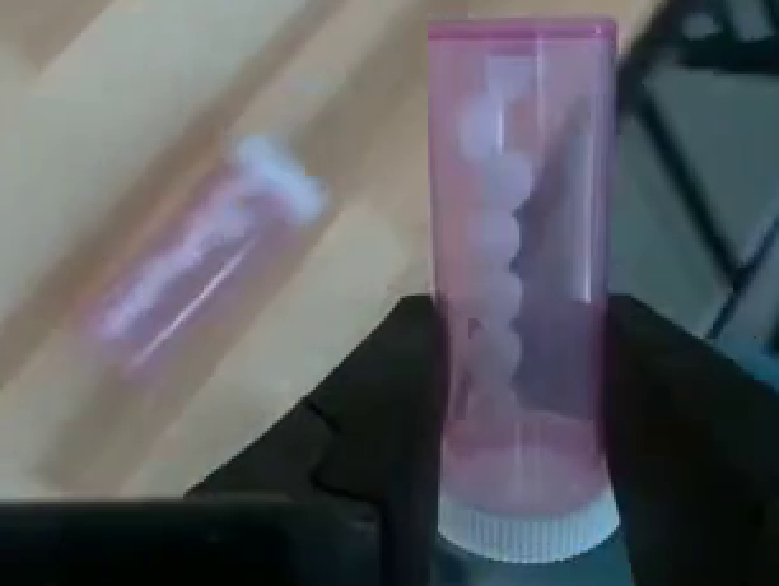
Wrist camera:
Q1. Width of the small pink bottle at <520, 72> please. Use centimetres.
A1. 1.9 cm

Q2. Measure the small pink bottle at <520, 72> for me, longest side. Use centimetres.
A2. 6.3 cm

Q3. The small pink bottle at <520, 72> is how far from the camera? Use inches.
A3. 3.6 in

